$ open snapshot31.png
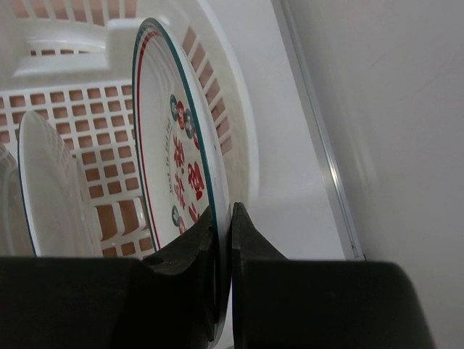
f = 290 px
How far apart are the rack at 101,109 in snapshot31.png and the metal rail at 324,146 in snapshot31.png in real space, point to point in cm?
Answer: ~36.6 centimetres.
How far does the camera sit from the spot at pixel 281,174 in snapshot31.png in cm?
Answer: ~45.8 centimetres.
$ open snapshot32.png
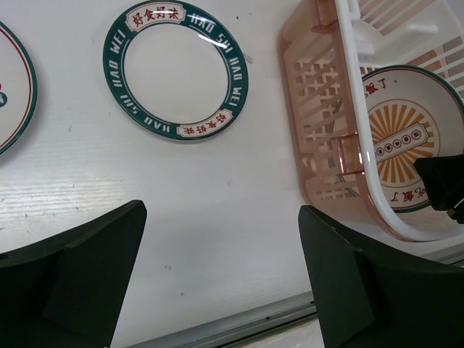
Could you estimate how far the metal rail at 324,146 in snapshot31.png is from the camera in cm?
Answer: ~51.2 centimetres.
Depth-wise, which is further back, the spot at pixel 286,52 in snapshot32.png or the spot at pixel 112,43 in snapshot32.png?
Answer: The spot at pixel 286,52 in snapshot32.png.
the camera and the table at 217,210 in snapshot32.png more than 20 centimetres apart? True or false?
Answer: True.
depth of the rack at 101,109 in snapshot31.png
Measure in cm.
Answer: ~37.7 centimetres.
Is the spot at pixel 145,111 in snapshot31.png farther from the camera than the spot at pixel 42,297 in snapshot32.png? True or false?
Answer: True.
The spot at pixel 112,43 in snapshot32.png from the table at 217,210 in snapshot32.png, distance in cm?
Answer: ~25.6 centimetres.
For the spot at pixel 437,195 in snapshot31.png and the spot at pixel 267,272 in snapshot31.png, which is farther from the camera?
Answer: The spot at pixel 437,195 in snapshot31.png.
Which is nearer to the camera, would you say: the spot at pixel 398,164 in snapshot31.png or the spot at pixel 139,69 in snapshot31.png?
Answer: The spot at pixel 139,69 in snapshot31.png.
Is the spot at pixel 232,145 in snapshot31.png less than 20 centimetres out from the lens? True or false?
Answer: False.
